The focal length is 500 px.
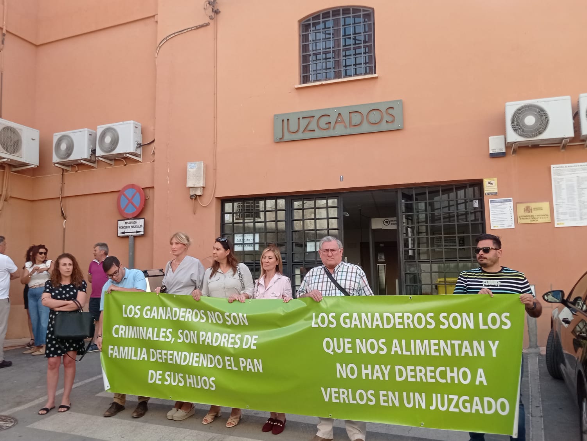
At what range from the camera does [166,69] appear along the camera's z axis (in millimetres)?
9456

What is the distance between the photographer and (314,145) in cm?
831

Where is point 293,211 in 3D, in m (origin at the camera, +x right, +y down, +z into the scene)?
(0.00, -0.15, 8.71)

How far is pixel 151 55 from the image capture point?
990cm

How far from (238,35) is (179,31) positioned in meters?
1.27

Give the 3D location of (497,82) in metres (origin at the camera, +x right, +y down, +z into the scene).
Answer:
(2.99, -2.02, 7.57)

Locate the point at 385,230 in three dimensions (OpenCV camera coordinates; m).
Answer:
(2.82, 0.31, 15.63)

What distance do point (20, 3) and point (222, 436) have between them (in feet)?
34.0

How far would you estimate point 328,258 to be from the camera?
467 centimetres

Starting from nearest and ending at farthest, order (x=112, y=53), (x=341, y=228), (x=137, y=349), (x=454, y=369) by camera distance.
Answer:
(x=454, y=369) < (x=137, y=349) < (x=341, y=228) < (x=112, y=53)

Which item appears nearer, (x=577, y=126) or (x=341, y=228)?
(x=577, y=126)

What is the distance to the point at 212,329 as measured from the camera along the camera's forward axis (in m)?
4.96

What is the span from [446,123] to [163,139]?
5.01 metres

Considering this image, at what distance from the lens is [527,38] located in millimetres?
7524

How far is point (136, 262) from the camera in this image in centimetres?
946

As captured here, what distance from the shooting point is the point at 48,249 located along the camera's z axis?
10.3 m

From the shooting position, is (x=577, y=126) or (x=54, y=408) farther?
(x=577, y=126)

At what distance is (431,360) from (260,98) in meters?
5.81

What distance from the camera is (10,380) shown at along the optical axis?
684 cm

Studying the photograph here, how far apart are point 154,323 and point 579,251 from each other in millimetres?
5681

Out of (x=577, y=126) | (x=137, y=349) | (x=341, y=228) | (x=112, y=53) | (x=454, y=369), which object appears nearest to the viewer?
(x=454, y=369)

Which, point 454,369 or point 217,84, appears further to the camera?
point 217,84

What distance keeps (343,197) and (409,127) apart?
1602 mm
